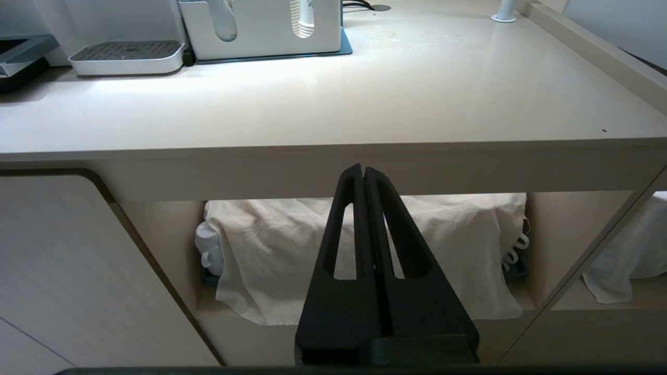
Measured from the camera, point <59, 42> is 60 centimetres away.
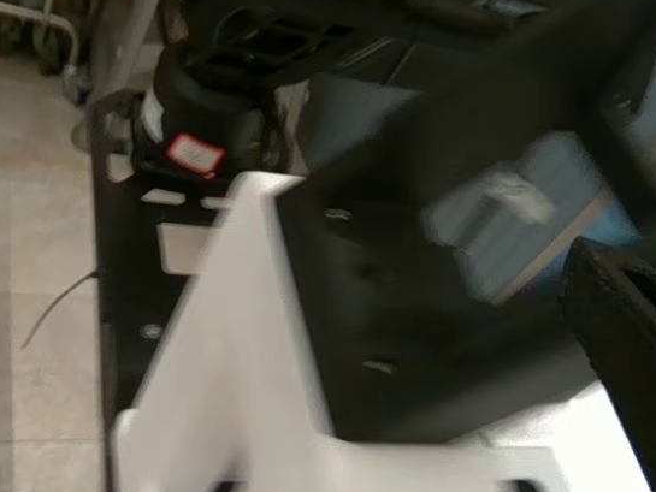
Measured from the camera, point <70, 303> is 178 centimetres away.
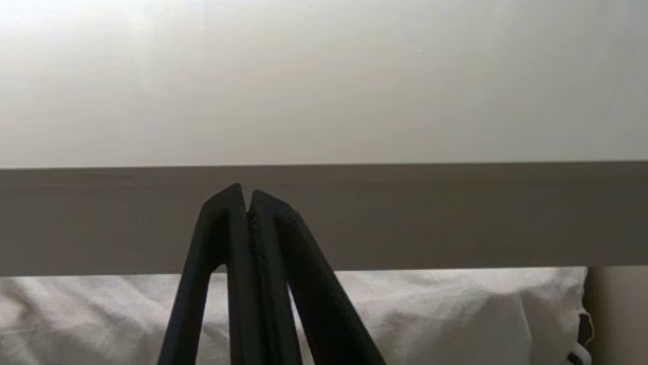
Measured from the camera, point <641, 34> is 60 centimetres away.
